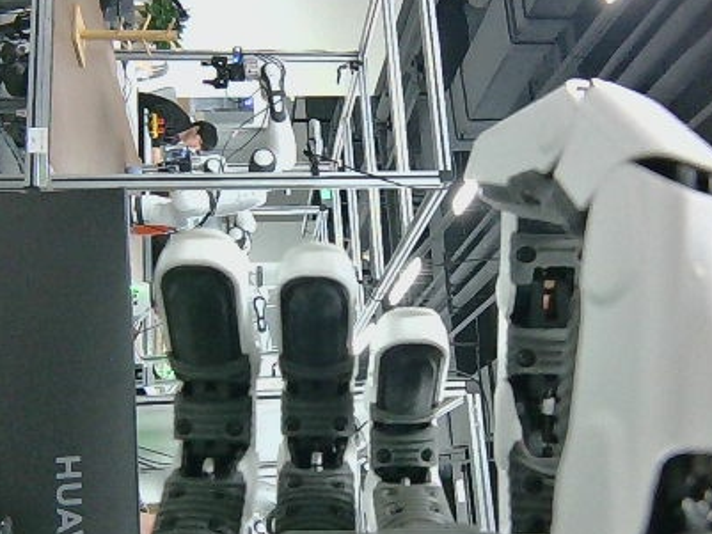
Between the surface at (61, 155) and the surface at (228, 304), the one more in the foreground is the surface at (228, 304).
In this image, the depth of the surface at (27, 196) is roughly 66 cm.
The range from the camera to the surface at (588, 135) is 13 cm.
